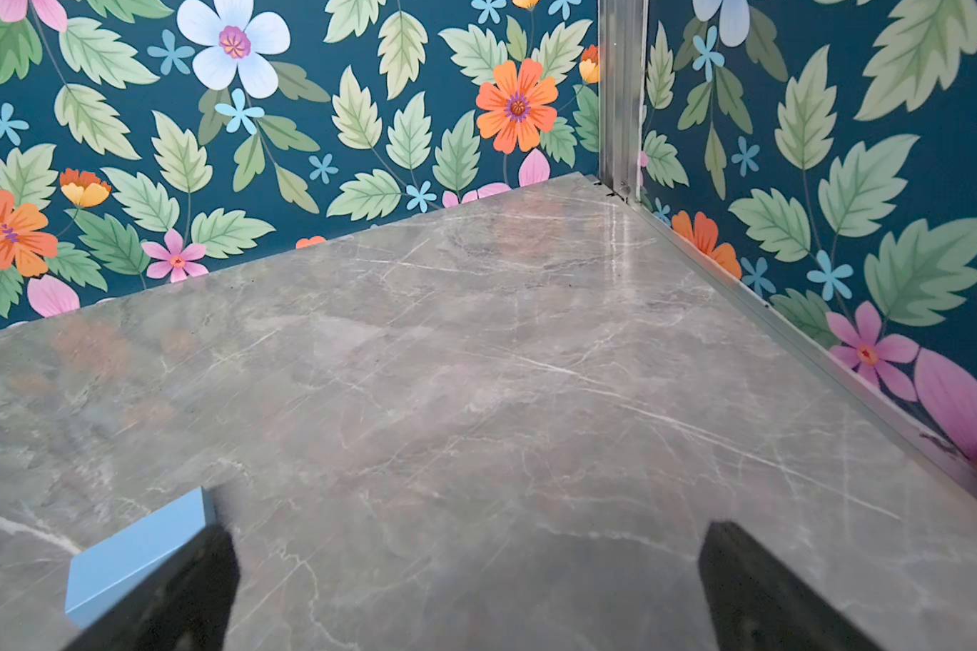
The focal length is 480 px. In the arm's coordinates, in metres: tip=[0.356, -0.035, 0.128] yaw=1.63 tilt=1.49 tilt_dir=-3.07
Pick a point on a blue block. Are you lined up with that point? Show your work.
Blue block: at (127, 557)
Going straight down, the gripper lands: below the image
Offset right in the image ≈ -0.176 m
Offset up in the image ≈ 0.076 m
Image right, in the arm's axes = (cos(yaw), sin(yaw)) = (cos(1.63), sin(1.63)) = (-0.059, 0.998)
Image up, in the arm's axes = (-sin(yaw), cos(yaw)) = (-0.998, -0.059)
Move = offset right * image right + offset up * image up = -0.176 * (-0.059, 0.998) + 0.076 * (-0.998, -0.059) = (-0.065, -0.180) m
Target = tip + move = (0.356, -0.035) + (-0.065, -0.180) = (0.291, -0.215) m
Length of the move = sqrt((-0.065)^2 + (-0.180)^2) = 0.191 m
Lined up (within 0.02 m)? 0.191 >= 0.02, so no
